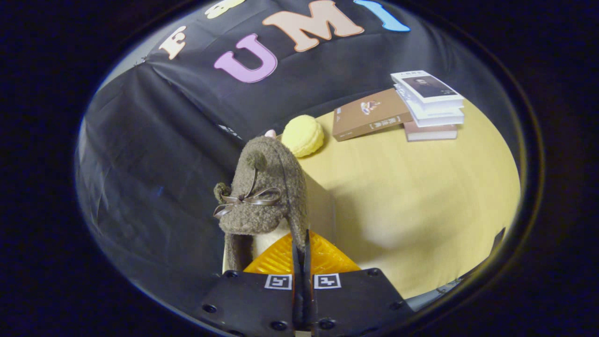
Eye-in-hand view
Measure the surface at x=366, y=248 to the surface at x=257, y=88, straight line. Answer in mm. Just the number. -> 904
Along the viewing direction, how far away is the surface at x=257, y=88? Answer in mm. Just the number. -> 673
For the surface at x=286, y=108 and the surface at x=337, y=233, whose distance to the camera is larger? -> surface at x=286, y=108
